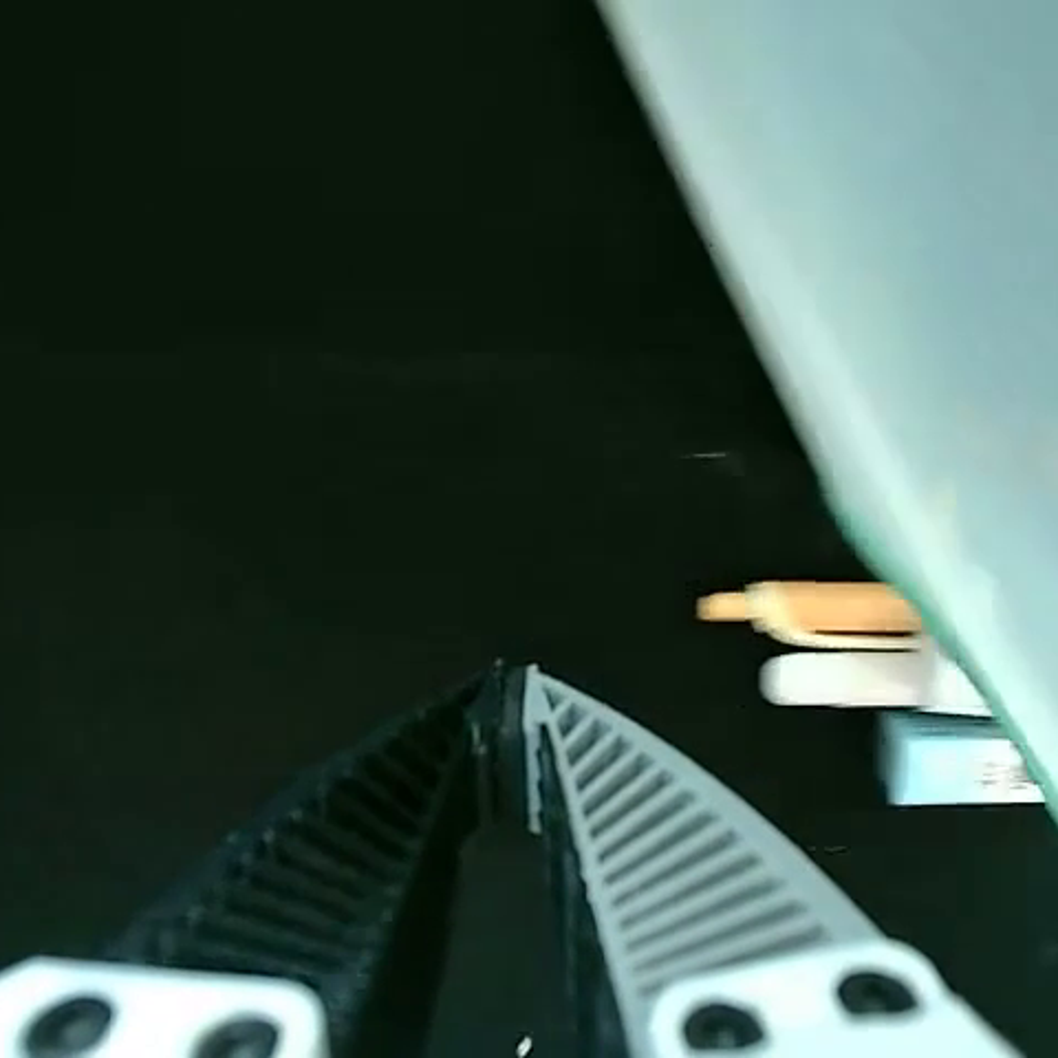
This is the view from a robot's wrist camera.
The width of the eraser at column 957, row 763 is 21 mm.
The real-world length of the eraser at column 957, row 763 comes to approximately 32 mm.
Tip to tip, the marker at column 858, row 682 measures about 47 mm.
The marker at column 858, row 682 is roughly 12 mm across.
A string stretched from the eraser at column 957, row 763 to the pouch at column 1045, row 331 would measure 96 mm.
